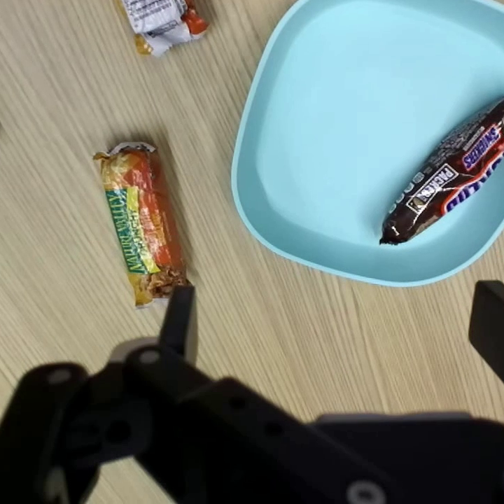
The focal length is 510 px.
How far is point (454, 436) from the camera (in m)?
0.088
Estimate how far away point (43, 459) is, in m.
0.083
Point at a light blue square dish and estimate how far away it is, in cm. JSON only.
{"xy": [381, 68], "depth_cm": 32.3}
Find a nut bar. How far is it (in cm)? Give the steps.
Pixel: (462, 162)
Edges: (435, 150), (479, 187)
Apparent size = sqrt((479 - 435)**2 + (187 - 150)**2) = 57 px
Actual size ~ 3.7 cm
Depth = focal length * actual size / apparent size = 510 * 3.7 / 57 = 33.1 cm
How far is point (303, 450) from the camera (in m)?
0.077
